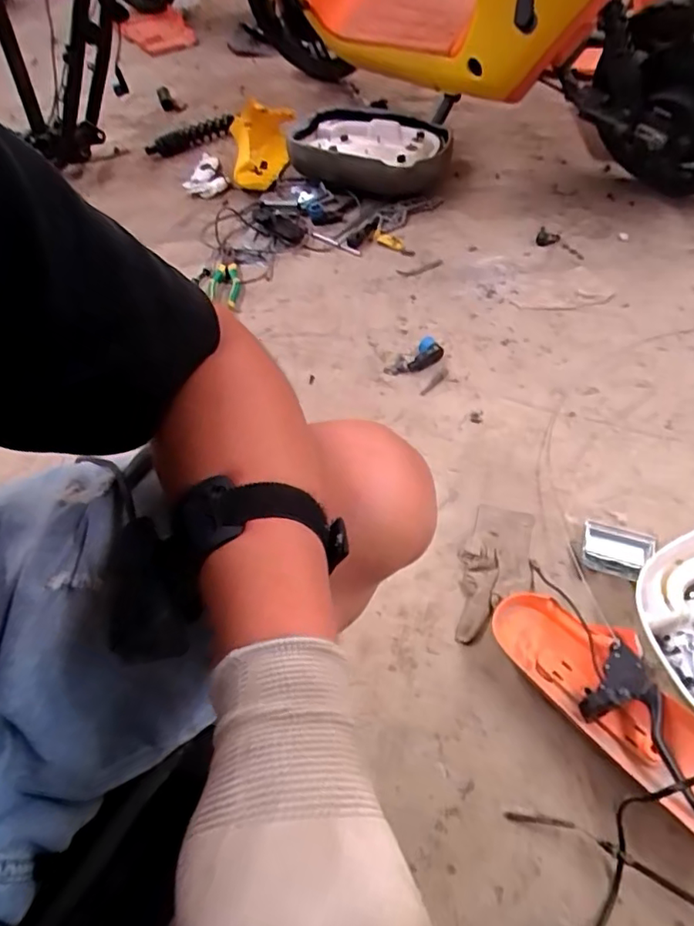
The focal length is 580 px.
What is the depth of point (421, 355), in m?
1.01
